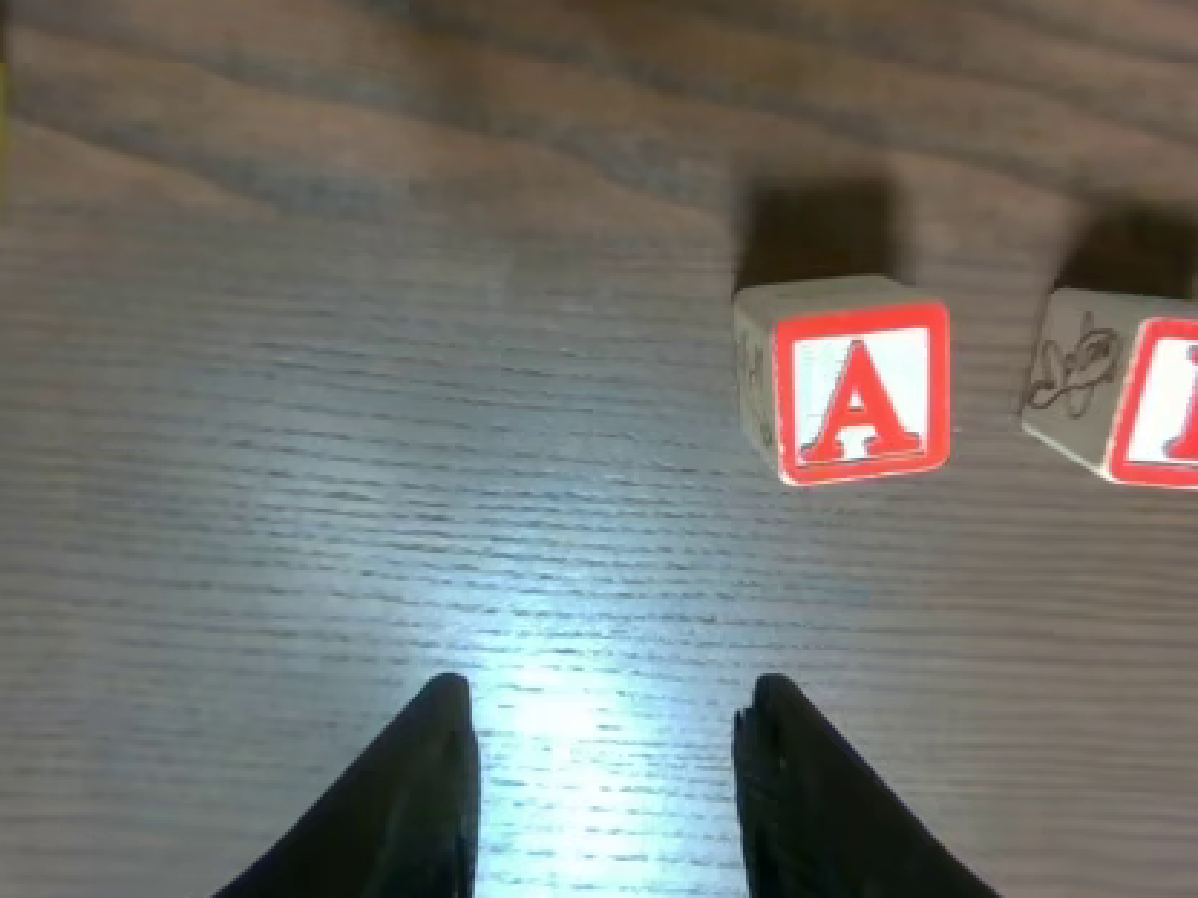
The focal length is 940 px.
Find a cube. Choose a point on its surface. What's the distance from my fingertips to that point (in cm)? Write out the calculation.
Where the fingertips would meet: at (590, 729), depth ≈ 9.5 cm
Cube: at (1159, 381), depth ≈ 15.8 cm
Forward = object depth − fingertip depth = 15.8 − 9.5 = 6.3 cm
Right of the fingertips ≈ 9.6 cm
Down from the fingertips ≈ -3.7 cm
Total distance = √(forward² + right² + down²) = √(6.3² + 9.6² + (-3.7)²) = 12.1 cm
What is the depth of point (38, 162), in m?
0.163
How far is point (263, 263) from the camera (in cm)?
17.0
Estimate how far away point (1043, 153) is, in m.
0.176
